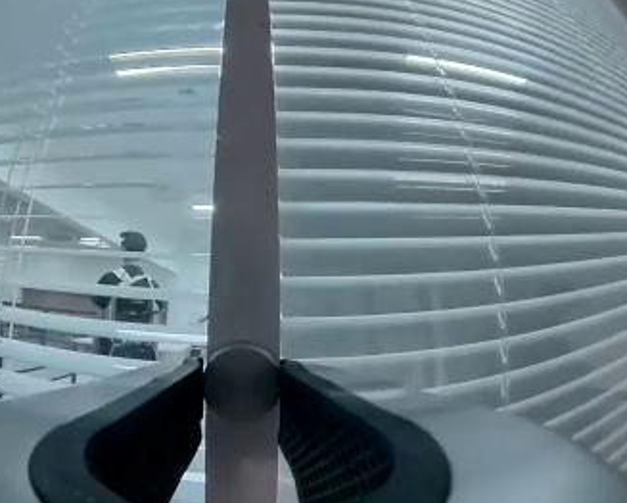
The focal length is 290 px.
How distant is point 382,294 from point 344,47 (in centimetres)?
16.8

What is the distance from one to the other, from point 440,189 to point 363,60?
0.337ft

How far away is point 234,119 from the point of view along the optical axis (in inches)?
5.70

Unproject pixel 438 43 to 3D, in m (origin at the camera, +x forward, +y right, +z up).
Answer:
(0.206, 0.112, 0.165)

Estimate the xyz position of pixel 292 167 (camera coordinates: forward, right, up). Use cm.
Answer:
(15.4, -1.0, 4.5)

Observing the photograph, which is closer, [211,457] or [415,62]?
[211,457]

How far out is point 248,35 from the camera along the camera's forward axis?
16.0cm

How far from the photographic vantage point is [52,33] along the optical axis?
0.490 ft

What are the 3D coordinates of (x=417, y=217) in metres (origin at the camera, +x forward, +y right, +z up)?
(0.167, 0.059, 0.018)

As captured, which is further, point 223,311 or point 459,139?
point 459,139

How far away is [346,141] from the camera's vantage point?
0.17 metres

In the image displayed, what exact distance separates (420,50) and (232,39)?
145 millimetres

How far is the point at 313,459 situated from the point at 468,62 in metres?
0.28

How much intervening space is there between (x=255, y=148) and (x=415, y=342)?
0.13m

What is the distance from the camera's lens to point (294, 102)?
0.16 meters

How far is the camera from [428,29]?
0.21 meters

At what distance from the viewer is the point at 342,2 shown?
195mm

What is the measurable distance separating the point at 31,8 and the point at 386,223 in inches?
15.70

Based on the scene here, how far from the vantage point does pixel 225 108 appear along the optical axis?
145 millimetres

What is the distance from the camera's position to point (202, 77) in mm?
167

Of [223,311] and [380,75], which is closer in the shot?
[223,311]
